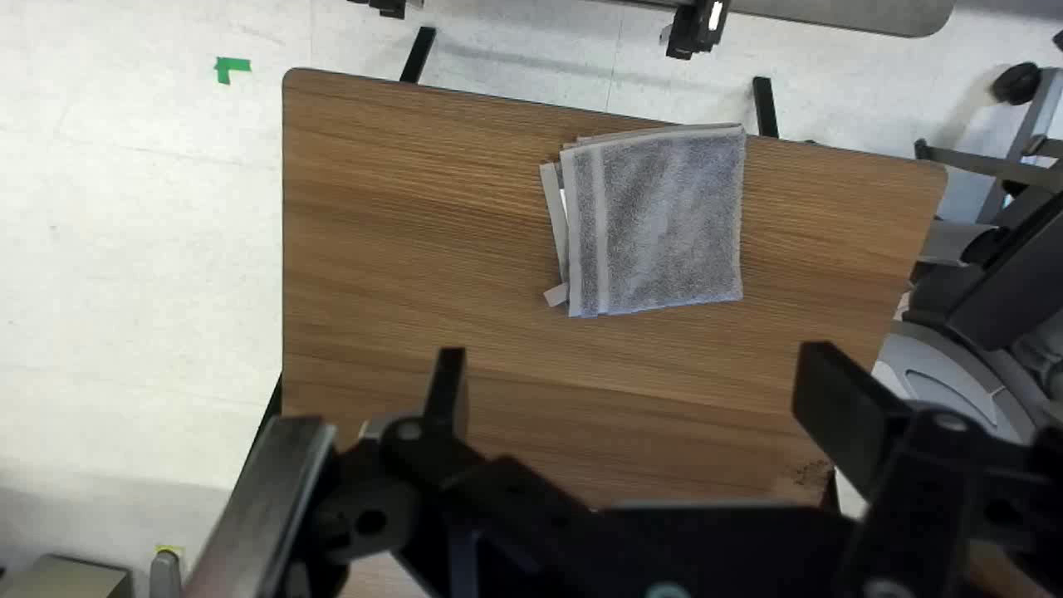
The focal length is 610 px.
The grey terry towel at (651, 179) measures 6.4 in across.
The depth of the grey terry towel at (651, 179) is 22.5 in.
